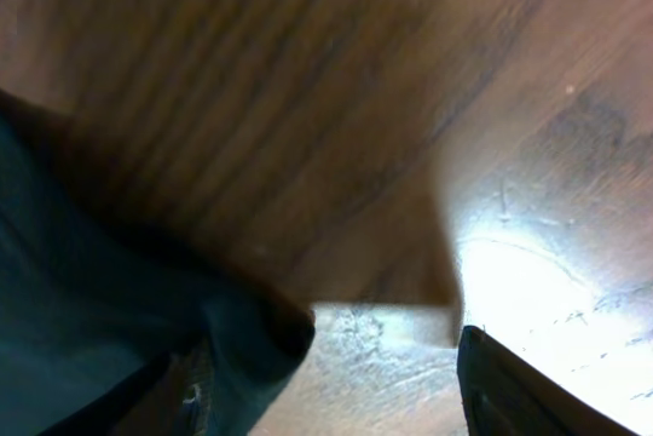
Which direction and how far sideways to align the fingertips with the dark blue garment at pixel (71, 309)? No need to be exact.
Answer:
6 centimetres left
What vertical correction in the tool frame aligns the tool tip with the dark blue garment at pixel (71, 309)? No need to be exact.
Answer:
1 centimetre up
